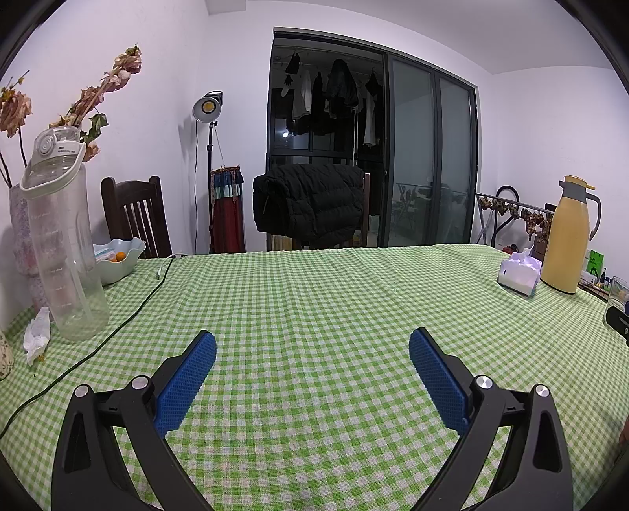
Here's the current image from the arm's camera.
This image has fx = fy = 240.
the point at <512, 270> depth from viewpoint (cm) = 40
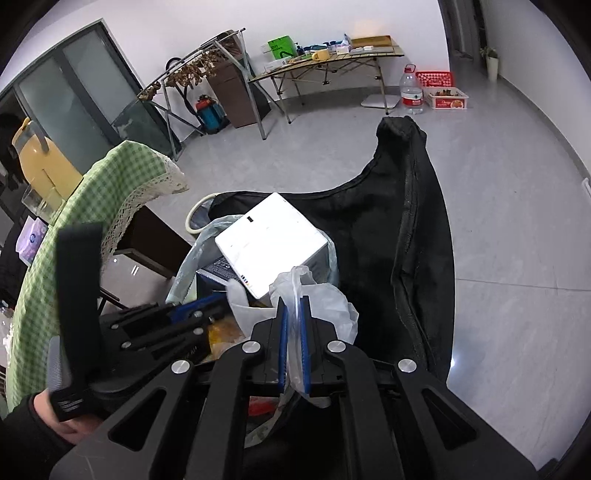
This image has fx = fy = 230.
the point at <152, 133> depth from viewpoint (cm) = 209
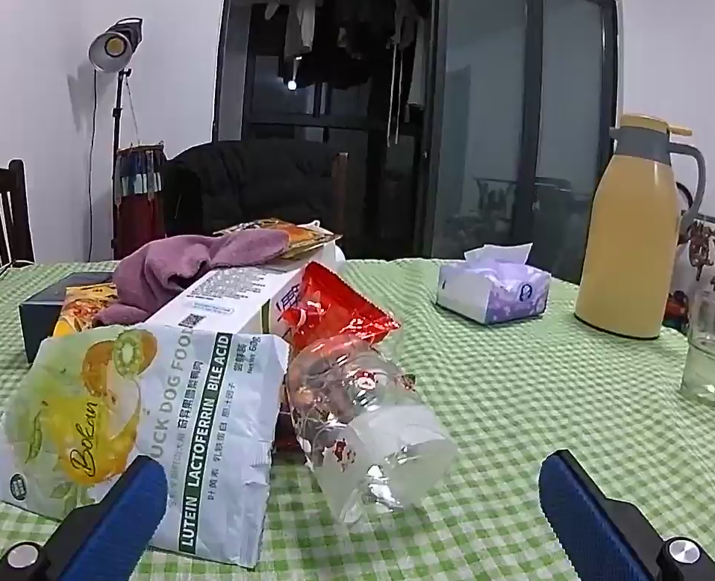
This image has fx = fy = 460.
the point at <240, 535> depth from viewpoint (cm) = 19
